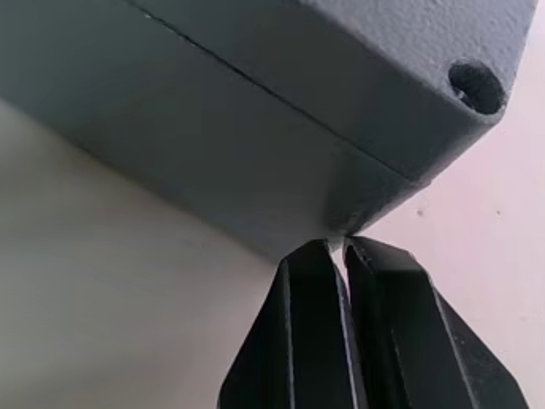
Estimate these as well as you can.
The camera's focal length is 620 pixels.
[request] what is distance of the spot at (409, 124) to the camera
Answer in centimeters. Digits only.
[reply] 7.5
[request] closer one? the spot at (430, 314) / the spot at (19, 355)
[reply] spot at (430, 314)
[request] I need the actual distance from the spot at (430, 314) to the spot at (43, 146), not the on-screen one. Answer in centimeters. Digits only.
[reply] 7.4
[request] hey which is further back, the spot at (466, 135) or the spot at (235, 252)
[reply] spot at (235, 252)
